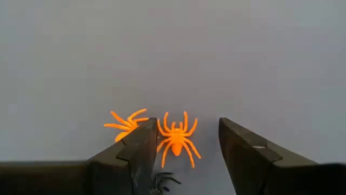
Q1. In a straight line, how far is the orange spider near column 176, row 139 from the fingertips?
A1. 1.2 cm

